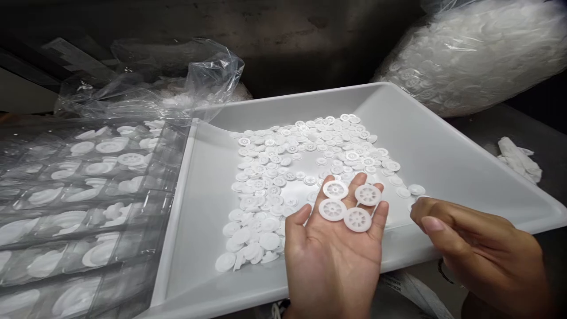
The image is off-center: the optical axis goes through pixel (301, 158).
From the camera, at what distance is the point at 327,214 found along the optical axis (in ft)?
0.474

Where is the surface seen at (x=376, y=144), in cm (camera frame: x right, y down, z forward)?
(18.4, -4.6, 34.7)

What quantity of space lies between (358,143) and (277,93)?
15.97 inches

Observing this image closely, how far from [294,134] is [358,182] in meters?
0.260

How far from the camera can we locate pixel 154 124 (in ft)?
0.862

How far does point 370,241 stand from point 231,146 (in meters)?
0.336

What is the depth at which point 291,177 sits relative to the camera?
0.986 feet

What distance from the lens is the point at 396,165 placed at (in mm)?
305

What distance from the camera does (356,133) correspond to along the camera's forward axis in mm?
373

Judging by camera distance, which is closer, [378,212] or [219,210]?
[378,212]

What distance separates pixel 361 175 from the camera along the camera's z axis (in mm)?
165

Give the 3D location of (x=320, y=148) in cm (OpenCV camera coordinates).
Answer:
(4.6, -3.4, 34.8)

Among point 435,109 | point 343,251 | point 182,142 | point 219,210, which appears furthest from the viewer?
point 435,109

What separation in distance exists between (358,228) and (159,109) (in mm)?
407

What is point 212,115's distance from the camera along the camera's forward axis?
251 mm

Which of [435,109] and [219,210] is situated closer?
[219,210]

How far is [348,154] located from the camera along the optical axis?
0.326 meters

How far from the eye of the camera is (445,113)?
34.5cm

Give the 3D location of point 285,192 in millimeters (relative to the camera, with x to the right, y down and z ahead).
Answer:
(-34, 91, 288)

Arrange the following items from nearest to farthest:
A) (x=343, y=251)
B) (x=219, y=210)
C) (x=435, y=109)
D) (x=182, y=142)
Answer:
(x=343, y=251)
(x=219, y=210)
(x=182, y=142)
(x=435, y=109)

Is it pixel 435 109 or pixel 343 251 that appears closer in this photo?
pixel 343 251

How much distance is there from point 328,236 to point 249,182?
8.52 inches

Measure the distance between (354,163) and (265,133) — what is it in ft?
0.801
